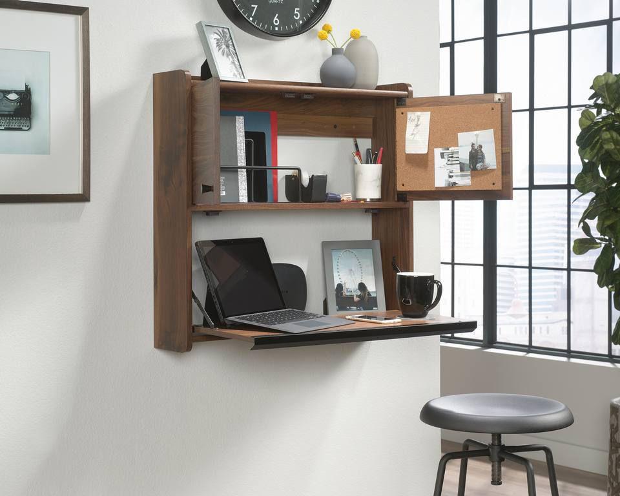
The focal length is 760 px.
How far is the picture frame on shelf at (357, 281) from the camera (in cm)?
261.1
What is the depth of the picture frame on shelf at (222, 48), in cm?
226.4
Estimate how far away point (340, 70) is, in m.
2.416
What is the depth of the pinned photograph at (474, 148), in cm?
250.0
